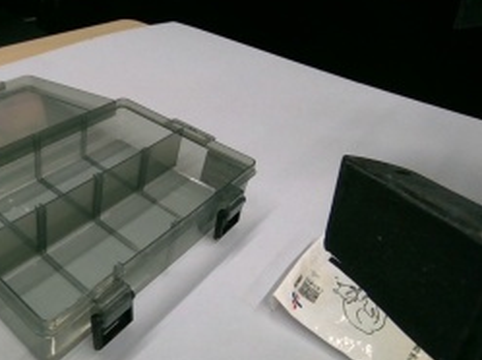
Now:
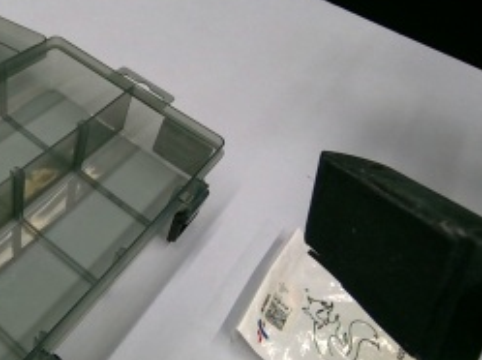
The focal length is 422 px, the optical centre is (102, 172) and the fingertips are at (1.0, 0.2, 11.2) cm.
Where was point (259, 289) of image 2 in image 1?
[292, 269]
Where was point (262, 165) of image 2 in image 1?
[294, 193]
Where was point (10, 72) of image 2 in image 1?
[89, 122]
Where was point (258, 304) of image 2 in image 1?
[291, 280]
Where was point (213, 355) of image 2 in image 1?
[256, 319]
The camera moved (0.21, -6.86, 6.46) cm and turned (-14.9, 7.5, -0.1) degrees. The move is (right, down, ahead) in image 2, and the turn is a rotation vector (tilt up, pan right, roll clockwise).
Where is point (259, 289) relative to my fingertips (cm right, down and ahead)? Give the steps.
In image 1: (292, 269)
Lens distortion: small
With the camera's turn undone = (292, 269) rotated by (14.9, -7.5, 0.1) degrees = (225, 156)
Shift in y = 156 − 289 = -133 px
Pixels from centre = 156 − 172 = -16 px
Depth = (focal length × move down − pixels from centre × move ahead) / shift = (422 × (-6.86) − (-16) × 6.46) / (-133) = (-2894.92 − (-103.36)) / (-133) = -2791.56 / (-133) = 21.0 cm
Right of the camera = (x − centre x) × depth / focal length = (259 − 102) × 21.0 / 422 = 7.8 cm
Down from the camera = (y − centre y) × depth / focal length = (289 − 172) × 21.0 / 422 = 5.8 cm
Offset = (right, down, depth) − fingertips = (7.8, 5.8, 21.0) − (1.0, 0.2, 11.2) = (6.8, 5.6, 9.8) cm
Would the fingertips close on that exact spot? no
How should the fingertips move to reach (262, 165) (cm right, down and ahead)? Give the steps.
In image 1: (294, 193)
Lens distortion: small
With the camera's turn undone = (294, 193) rotated by (14.9, -7.5, 0.1) degrees = (234, 84)
Shift in y = 84 − 165 = -81 px
Pixels from centre = 84 − 172 = -88 px
Depth = (focal length × move down − pixels from centre × move ahead) / shift = (422 × (-6.86) − (-88) × 6.46) / (-81) = (-2894.92 − (-568.48)) / (-81) = -2326.44 / (-81) = 28.7 cm
Right of the camera = (x − centre x) × depth / focal length = (262 − 102) × 28.7 / 422 = 10.9 cm
Down from the camera = (y − centre y) × depth / focal length = (165 − 172) × 28.7 / 422 = -0.5 cm
Offset = (right, down, depth) − fingertips = (10.9, -0.5, 28.7) − (1.0, 0.2, 11.2) = (9.9, -0.7, 17.5) cm
Would the fingertips close on that exact spot? no
